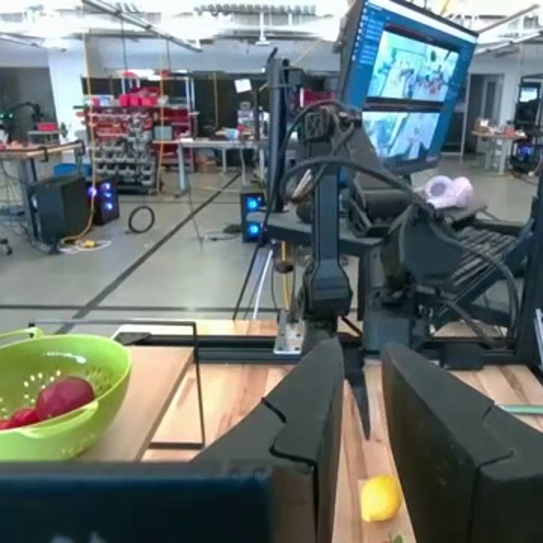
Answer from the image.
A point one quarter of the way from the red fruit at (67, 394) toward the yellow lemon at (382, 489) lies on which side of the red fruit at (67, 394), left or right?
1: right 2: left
1: right
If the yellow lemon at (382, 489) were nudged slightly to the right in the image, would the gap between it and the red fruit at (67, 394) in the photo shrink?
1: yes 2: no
2: no
